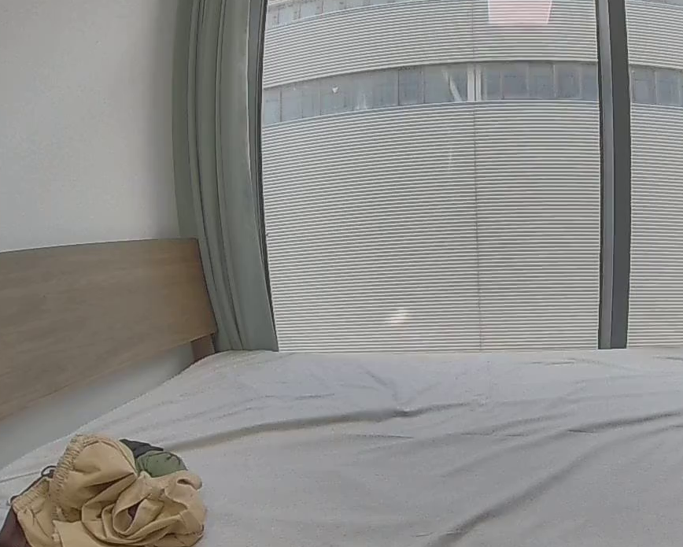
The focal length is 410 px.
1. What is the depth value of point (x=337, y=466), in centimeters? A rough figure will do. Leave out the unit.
72
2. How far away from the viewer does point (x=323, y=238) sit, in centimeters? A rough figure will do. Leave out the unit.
173
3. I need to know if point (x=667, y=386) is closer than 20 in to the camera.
no
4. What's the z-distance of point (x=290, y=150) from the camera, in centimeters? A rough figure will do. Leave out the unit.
178
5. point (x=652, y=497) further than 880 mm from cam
no
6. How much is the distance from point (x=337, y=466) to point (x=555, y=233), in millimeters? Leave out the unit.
1176
